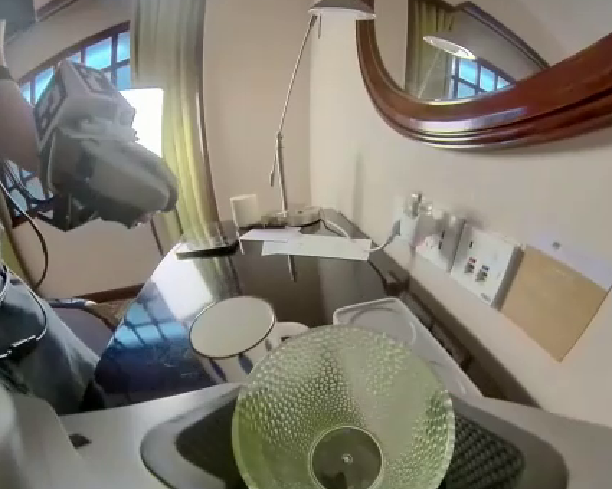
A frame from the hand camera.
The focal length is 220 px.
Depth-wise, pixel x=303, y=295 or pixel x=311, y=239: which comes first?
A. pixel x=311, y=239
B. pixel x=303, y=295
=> B. pixel x=303, y=295
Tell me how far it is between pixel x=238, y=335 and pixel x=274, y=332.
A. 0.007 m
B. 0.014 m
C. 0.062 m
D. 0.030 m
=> D. 0.030 m
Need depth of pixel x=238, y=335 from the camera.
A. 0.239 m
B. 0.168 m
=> B. 0.168 m
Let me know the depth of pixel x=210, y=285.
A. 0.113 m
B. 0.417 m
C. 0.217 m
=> B. 0.417 m
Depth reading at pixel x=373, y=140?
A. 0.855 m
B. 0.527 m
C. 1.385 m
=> B. 0.527 m
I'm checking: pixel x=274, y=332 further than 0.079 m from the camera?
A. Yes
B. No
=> A. Yes
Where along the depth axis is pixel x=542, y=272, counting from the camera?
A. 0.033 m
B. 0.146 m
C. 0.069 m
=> B. 0.146 m
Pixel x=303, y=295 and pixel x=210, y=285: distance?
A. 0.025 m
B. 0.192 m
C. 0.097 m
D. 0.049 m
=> B. 0.192 m
